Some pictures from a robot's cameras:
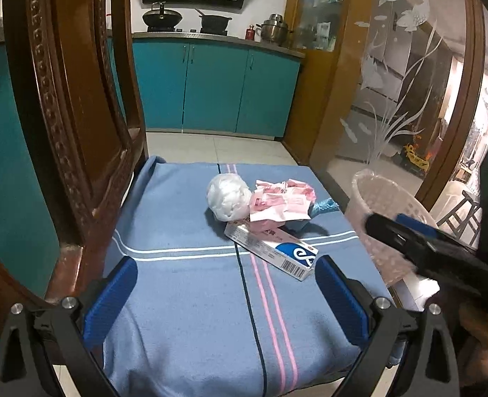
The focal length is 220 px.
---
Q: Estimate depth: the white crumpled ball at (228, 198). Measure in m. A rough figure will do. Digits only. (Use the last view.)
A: 0.29
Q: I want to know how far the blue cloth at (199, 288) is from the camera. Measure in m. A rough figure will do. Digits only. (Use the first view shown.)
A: 0.24
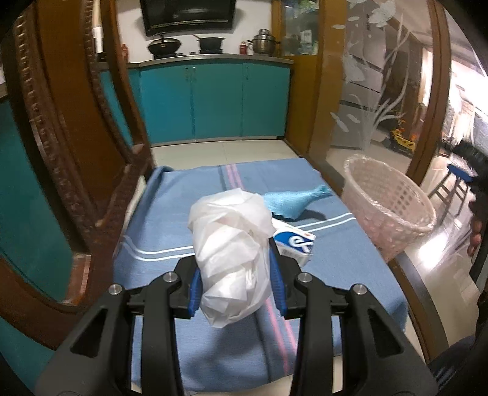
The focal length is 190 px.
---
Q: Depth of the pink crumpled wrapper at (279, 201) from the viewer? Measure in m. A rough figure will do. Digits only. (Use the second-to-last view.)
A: 0.28
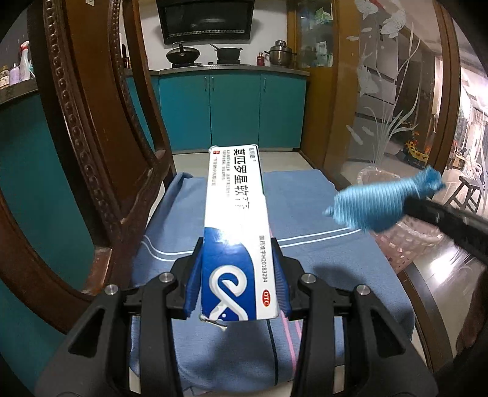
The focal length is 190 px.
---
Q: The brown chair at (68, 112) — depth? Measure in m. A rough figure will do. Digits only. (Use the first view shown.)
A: 0.13
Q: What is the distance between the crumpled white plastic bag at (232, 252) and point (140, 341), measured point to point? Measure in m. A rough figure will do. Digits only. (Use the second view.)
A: 0.17
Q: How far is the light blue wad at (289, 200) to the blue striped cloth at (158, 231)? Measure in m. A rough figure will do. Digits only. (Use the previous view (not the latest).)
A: 0.23
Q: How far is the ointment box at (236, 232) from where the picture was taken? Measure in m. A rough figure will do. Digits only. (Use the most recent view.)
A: 0.11
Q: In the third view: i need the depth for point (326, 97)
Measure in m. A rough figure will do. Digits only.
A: 1.14
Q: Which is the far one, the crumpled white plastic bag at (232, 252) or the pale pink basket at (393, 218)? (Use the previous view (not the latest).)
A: pale pink basket
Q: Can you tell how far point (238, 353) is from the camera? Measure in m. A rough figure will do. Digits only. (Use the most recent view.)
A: 0.16
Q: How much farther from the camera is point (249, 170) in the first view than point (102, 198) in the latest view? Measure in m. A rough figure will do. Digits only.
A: 0.31
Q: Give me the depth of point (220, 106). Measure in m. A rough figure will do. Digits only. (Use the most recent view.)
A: 1.43
